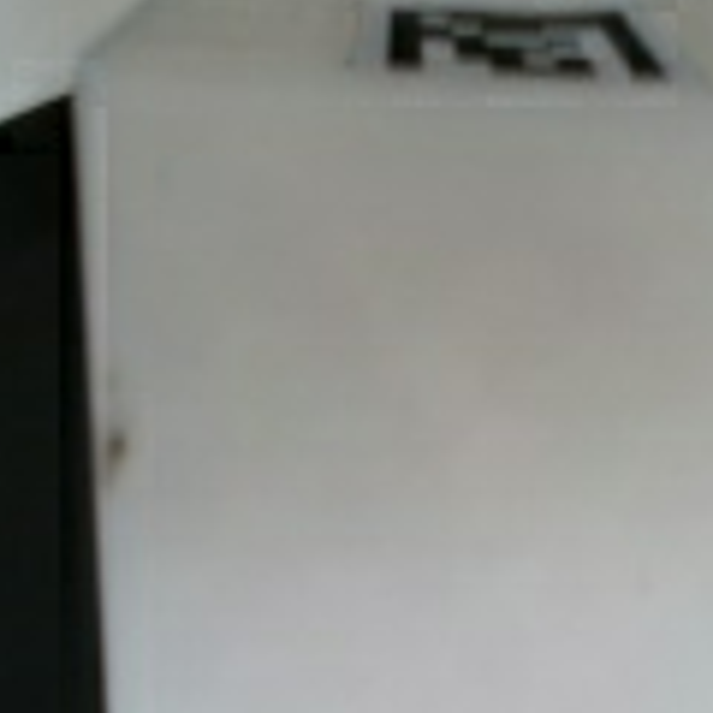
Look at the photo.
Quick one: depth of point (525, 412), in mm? 61
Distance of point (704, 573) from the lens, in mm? 63
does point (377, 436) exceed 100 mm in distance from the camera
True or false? False.
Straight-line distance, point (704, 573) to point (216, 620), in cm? 3.3
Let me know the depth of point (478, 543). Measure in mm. 63
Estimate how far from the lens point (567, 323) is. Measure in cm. 6.0
